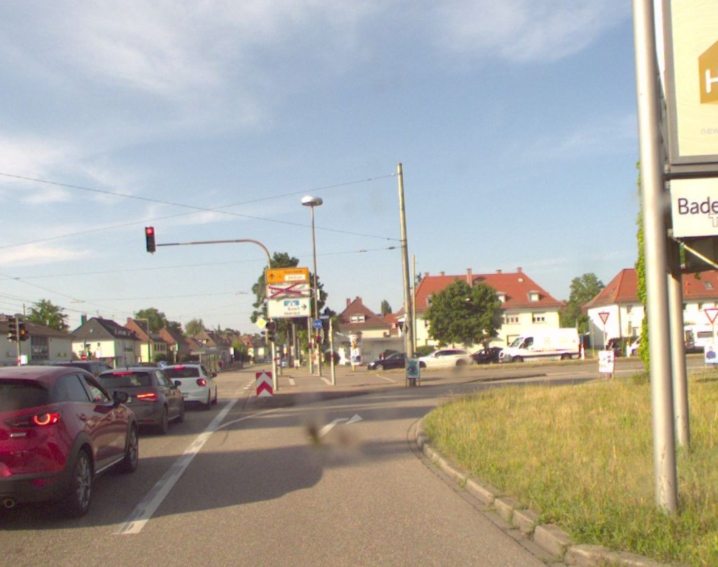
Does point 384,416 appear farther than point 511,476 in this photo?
Yes

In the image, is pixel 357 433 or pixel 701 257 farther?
pixel 357 433

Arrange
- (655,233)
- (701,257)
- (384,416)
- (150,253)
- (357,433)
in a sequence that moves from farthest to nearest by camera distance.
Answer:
(150,253), (384,416), (357,433), (701,257), (655,233)

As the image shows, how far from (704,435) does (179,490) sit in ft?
22.5

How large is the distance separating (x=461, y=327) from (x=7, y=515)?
64540mm

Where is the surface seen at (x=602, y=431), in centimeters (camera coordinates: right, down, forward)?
(376, 230, 1002)

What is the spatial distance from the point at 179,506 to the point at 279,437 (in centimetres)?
587

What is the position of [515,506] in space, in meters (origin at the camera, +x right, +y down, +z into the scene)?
(1.45, 2.06, 5.88)

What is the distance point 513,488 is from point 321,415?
35.4 ft

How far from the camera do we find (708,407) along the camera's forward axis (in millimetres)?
12626

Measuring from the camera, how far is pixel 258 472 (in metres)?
8.49

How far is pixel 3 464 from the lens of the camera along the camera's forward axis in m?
5.54

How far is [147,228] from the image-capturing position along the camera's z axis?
29188 mm

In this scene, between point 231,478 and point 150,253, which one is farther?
point 150,253

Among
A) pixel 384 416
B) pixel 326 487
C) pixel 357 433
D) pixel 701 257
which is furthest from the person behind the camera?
pixel 384 416

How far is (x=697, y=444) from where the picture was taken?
7591mm

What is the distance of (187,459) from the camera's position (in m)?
9.65

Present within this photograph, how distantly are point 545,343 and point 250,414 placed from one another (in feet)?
114

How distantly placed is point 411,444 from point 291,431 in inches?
125

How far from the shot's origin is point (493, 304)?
229ft

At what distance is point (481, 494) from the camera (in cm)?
669

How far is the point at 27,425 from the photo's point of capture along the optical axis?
574cm

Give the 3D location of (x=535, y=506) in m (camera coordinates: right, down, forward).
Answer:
(1.59, 2.00, 5.71)
